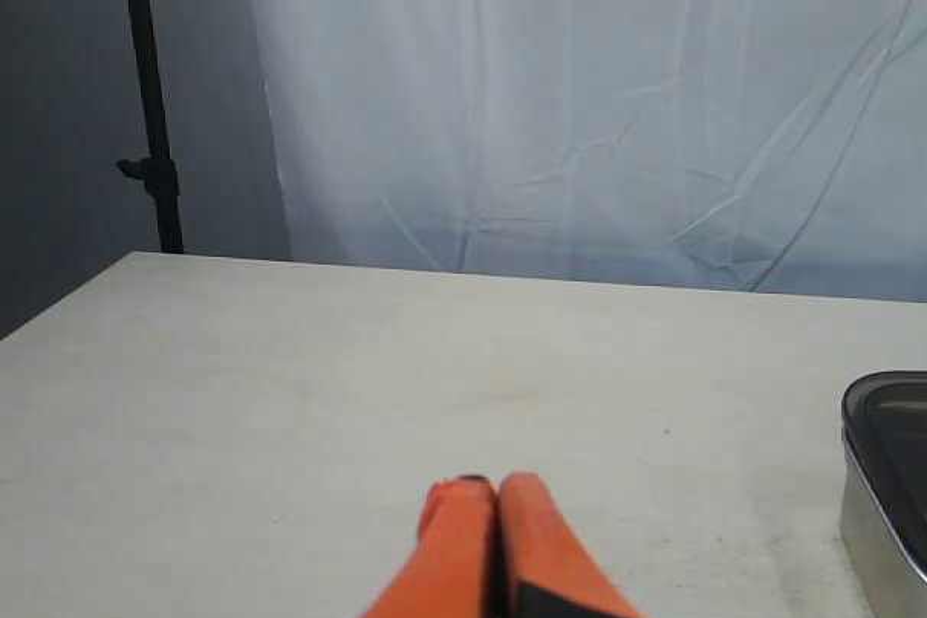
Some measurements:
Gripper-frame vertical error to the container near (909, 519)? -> Down: 0.114 meters.
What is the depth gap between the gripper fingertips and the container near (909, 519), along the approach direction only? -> ~0.172 meters.
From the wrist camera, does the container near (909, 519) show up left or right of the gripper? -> Right.
